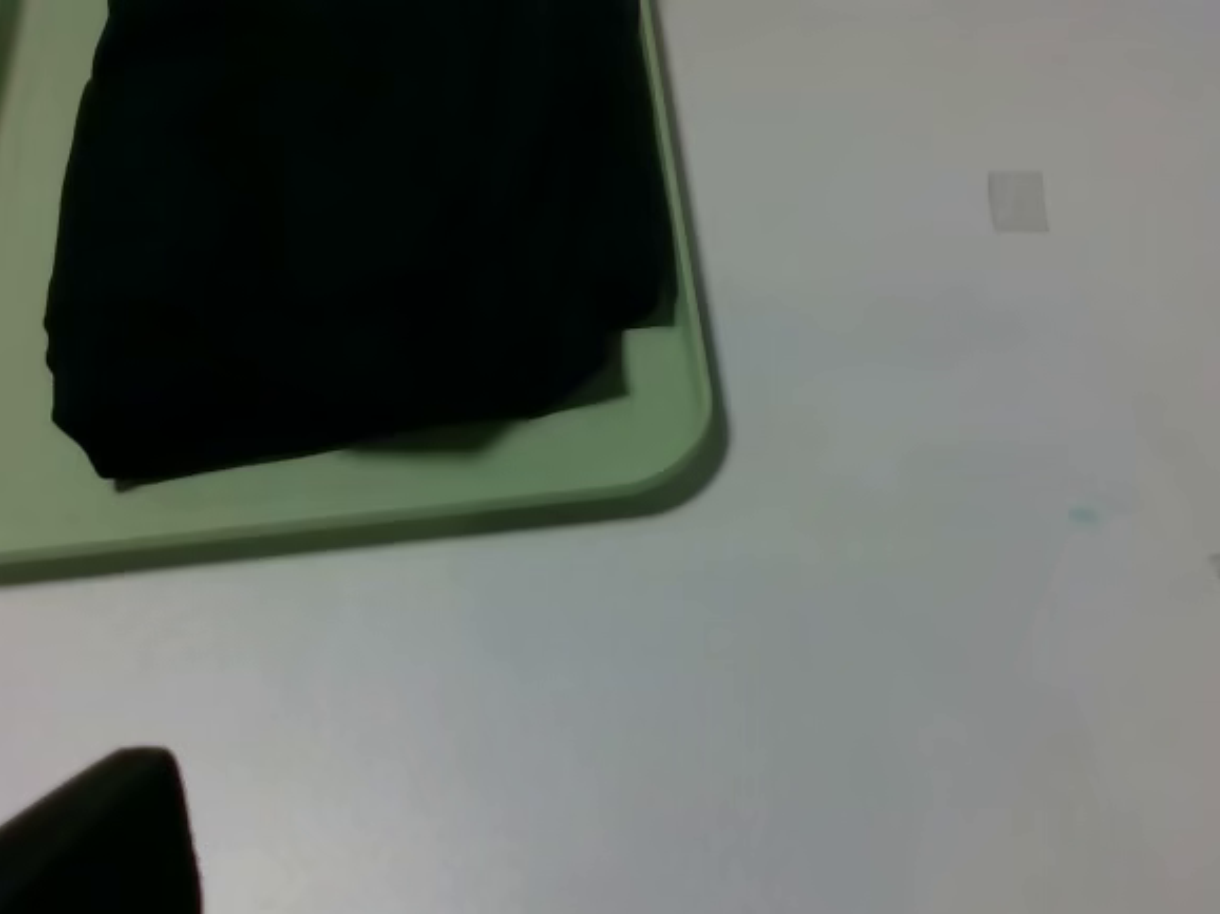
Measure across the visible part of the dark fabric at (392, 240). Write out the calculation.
Actual span ≈ 20.0 cm
Endpoints: (60, 240), (666, 240)
Apparent span = 666 − 60 = 606 px
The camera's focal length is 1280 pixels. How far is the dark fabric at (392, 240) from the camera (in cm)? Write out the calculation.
Distance = focal length × actual span ÷ apparent span = 1280 × 20.0 ÷ 606 = 42.2 cm
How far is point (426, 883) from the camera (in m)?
0.352
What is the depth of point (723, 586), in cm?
39.7
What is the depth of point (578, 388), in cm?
43.5
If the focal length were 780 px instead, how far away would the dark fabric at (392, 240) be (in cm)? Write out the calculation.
Distance = focal length × actual span ÷ apparent span = 780 × 20.0 ÷ 606 = 25.7 cm
